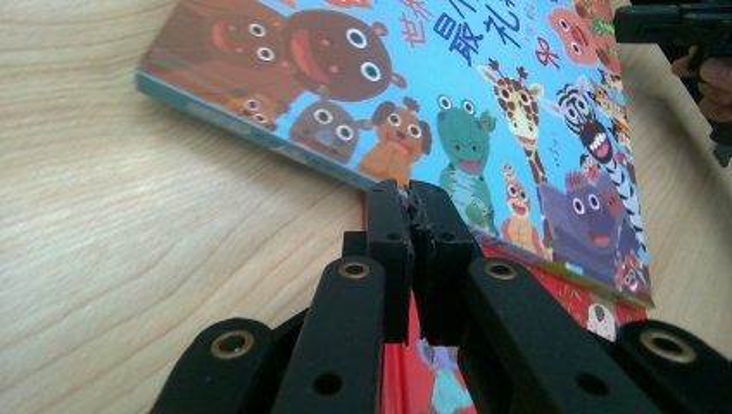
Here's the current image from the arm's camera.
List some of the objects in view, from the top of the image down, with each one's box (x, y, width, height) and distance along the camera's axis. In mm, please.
- blue children's book: [136, 0, 517, 307]; 197 mm
- red children's book: [382, 266, 264, 148]; 130 mm

